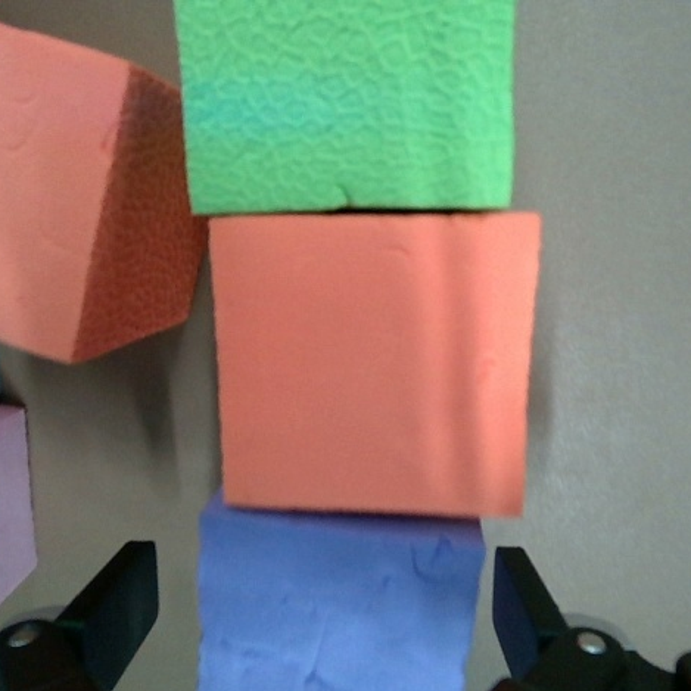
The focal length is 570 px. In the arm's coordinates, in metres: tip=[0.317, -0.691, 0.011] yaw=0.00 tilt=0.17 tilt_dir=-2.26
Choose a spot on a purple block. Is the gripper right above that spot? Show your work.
Purple block: pixel (330, 610)
Going straight down, the gripper lands at: (326, 575)
Error right in the image ≈ 0.009 m
Error up in the image ≈ 0.018 m (measured parallel to the ground, though from here the point appears below the landing spot)
Image right, in the arm's axes = (cos(yaw), sin(yaw)) = (cos(0.00), sin(0.00)) = (1.000, 0.000)
Image up, in the arm's axes = (-sin(yaw), cos(yaw)) = (0.000, 1.000)
Move = error right * image right + error up * image up = 0.009 * (1.000, 0.000) + 0.018 * (0.000, 1.000) = (0.009, 0.018) m
Target = tip + move = (0.317, -0.691) + (0.009, 0.018) = (0.326, -0.673) m
Length of the move = sqrt(0.009^2 + 0.018^2) = 0.02012 m
Lined up (within 0.02 m)? 0.02012 >= 0.02, so no
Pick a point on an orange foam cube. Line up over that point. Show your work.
Orange foam cube: pixel (44, 234)
Going straight down, the gripper lands at: (326, 575)
Error right in the image ≈ -0.045 m
Error up in the image ≈ 0.097 m
Image right, in the arm's axes = (cos(yaw), sin(yaw)) = (cos(0.00), sin(0.00)) = (1.000, 0.000)
Image up, in the arm's axes = (-sin(yaw), cos(yaw)) = (0.000, 1.000)
Move = error right * image right + error up * image up = -0.045 * (1.000, 0.000) + 0.097 * (0.000, 1.000) = (-0.045, 0.097) m
Target = tip + move = (0.317, -0.691) + (-0.045, 0.097) = (0.272, -0.594) m
Length of the move = sqrt((-0.045)^2 + 0.097^2) = 0.107 m
Lined up before moving (within 0.02 m)? 0.107 >= 0.02, so no
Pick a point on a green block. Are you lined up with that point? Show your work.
Green block: pixel (326, 103)
Going straight down, the gripper lands at: (326, 575)
Error right in the image ≈ 0.011 m
Error up in the image ≈ 0.118 m
Image right, in the arm's axes = (cos(yaw), sin(yaw)) = (cos(0.00), sin(0.00)) = (1.000, 0.000)
Image up, in the arm's axes = (-sin(yaw), cos(yaw)) = (0.000, 1.000)
Move = error right * image right + error up * image up = 0.011 * (1.000, 0.000) + 0.118 * (0.000, 1.000) = (0.011, 0.118) m
Target = tip + move = (0.317, -0.691) + (0.011, 0.118) = (0.328, -0.573) m
Length of the move = sqrt(0.011^2 + 0.118^2) = 0.119 m
Lined up (within 0.02 m)? 0.119 >= 0.02, so no
